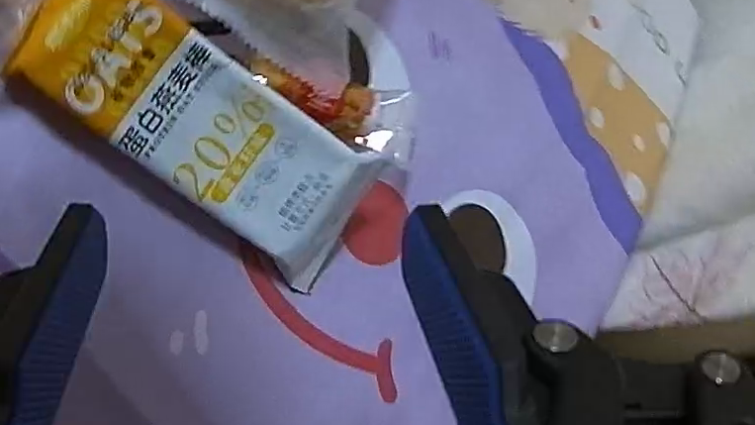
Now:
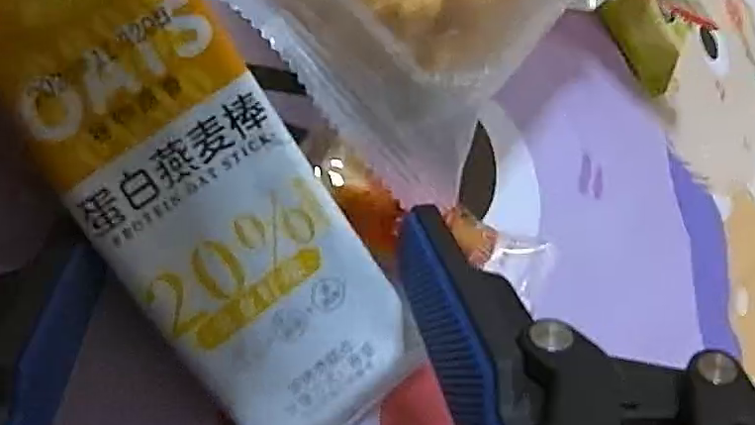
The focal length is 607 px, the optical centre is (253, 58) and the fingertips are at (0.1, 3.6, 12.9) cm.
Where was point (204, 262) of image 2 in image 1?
[202, 150]
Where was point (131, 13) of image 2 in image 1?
[110, 20]
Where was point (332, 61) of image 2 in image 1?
[247, 12]
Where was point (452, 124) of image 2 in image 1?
[333, 31]
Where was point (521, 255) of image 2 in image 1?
[392, 103]
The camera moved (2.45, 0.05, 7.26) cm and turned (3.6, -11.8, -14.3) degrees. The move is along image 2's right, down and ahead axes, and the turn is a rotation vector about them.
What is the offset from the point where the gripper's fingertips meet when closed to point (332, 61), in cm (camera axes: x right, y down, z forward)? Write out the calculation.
Match in image 1: (247, 12)
Lens distortion: small
With the camera's turn undone = (247, 12) rotated by (-3.6, 11.8, 14.3) degrees = (379, 65)
Disparity in x = 379 - 332 = 47 px
Pixels from centre = 379 - 253 = 126 px
Depth = (focal length * move right - pixels from centre * move ahead) / disparity = (607 * 2.45 - 126 * 7.26) / 47 = (1487.15 - 914.76) / 47 = 572.39 / 47 = 12.2 cm
Right of the camera = (x - centre x) * depth / focal length = (332 - 253) * 12.2 / 607 = 1.6 cm
Down from the camera = (y - centre y) * depth / focal length = (61 - 58) * 12.2 / 607 = 0.1 cm
Offset = (right, down, depth) - fingertips = (1.6, 0.1, 12.2) - (0.1, 3.6, 12.9) = (1.5, -3.5, -0.7) cm
If I closed now, would that point be between the fingertips? no
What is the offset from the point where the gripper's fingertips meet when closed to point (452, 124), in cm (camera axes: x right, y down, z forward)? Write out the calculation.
Match in image 1: (333, 31)
Lens distortion: too large to triangulate
Depth by eye ~ 12.5 cm
Right of the camera ~ 4.3 cm
Down from the camera ~ 1.4 cm
Offset = (right, down, depth) - fingertips = (4.3, 1.4, 12.5) - (0.1, 3.6, 12.9) = (4.2, -2.2, -0.4) cm
If I closed now, would that point be between the fingertips? no
